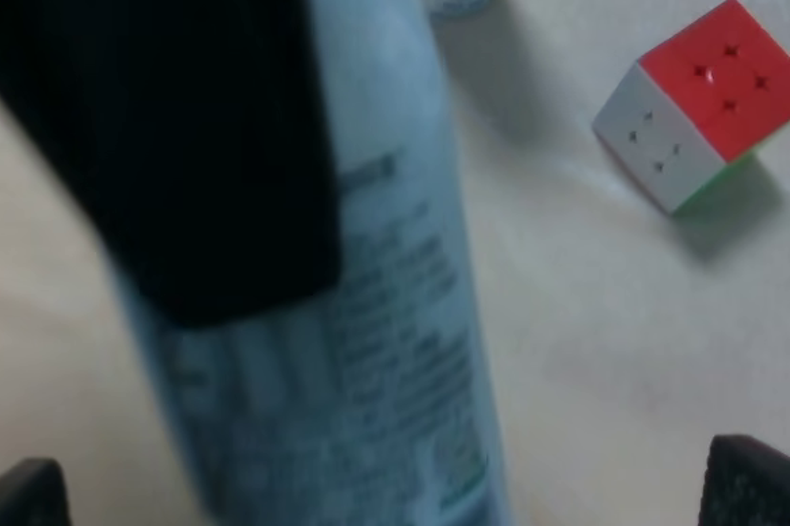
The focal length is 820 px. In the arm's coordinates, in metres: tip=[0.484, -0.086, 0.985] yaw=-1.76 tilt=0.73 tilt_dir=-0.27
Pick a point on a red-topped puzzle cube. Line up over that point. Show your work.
Red-topped puzzle cube: pixel (694, 103)
Spot straight below the gripper: (376, 480)
Error right in the image: about 0.155 m
Error up in the image: about 0.167 m
Image right, in the arm's axes = (cos(yaw), sin(yaw)) = (cos(-1.76), sin(-1.76)) = (-0.188, -0.982)
Image up, in the arm's axes = (-sin(yaw), cos(yaw)) = (0.982, -0.188)
Move = error right * image right + error up * image up = 0.155 * (-0.188, -0.982) + 0.167 * (0.982, -0.188) = (0.135, -0.184) m
New position = tip + move = (0.484, -0.086) + (0.135, -0.184) = (0.619, -0.270) m
Distance to move = sqrt(0.135^2 + (-0.184)^2) = 0.228 m
Lined up before moving (within 0.02 m)? 0.228 >= 0.02, so no
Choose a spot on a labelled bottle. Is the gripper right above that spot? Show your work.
Labelled bottle: pixel (390, 357)
Spot straight below the gripper: (376, 480)
Error right in the image: about 0.000 m
Error up in the image: about 0.013 m
Image right, in the arm's axes = (cos(yaw), sin(yaw)) = (cos(-1.76), sin(-1.76)) = (-0.188, -0.982)
Image up, in the arm's axes = (-sin(yaw), cos(yaw)) = (0.982, -0.188)
Move = error right * image right + error up * image up = 0.000 * (-0.188, -0.982) + 0.013 * (0.982, -0.188) = (0.013, -0.002) m
New position = tip + move = (0.484, -0.086) + (0.013, -0.002) = (0.497, -0.088) m
Distance to move = sqrt(0.013^2 + (-0.002)^2) = 0.013 m
Lined up (within 0.02 m)? 0.013 < 0.02, so yes
